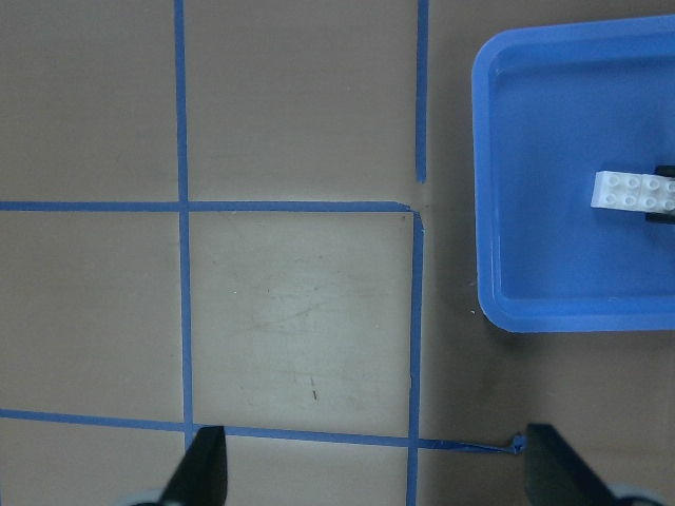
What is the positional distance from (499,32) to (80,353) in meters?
0.54

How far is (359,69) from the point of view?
47.0 cm

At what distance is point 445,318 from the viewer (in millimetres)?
482

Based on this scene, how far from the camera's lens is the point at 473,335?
48.0 centimetres

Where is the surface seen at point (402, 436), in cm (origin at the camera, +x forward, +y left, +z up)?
(50.0, -6.4, -18.6)

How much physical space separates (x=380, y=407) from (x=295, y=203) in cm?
22.4

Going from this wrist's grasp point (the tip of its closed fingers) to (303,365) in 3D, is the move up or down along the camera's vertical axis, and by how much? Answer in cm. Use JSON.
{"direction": "down", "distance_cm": 5.7}

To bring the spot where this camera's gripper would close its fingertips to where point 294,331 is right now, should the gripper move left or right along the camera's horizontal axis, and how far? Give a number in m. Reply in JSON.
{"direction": "left", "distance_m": 0.059}

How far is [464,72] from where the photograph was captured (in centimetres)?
45.7

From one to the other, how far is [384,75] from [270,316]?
10.43 inches

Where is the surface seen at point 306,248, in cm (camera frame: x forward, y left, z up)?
(49.4, 3.4, 0.7)

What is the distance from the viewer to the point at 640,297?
1.489 feet

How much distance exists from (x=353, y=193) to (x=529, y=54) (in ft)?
0.66

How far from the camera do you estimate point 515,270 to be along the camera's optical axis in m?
0.47

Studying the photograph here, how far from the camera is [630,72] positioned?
0.44m

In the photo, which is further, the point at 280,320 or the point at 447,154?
the point at 280,320

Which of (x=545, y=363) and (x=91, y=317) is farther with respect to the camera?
(x=91, y=317)

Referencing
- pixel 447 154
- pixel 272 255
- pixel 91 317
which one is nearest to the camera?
pixel 447 154

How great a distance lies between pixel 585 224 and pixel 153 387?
47.1cm

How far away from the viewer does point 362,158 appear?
1.568ft

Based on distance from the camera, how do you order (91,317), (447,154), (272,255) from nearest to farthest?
(447,154)
(272,255)
(91,317)

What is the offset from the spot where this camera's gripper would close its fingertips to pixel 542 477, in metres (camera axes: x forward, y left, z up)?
(-0.028, -0.043, -0.003)

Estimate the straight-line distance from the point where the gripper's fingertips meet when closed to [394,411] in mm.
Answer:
356

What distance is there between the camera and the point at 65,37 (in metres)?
0.51

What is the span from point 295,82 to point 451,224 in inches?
8.09

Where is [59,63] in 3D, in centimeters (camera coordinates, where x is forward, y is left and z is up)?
(51.0, 29.4, 20.0)

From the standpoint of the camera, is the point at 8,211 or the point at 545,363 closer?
the point at 545,363
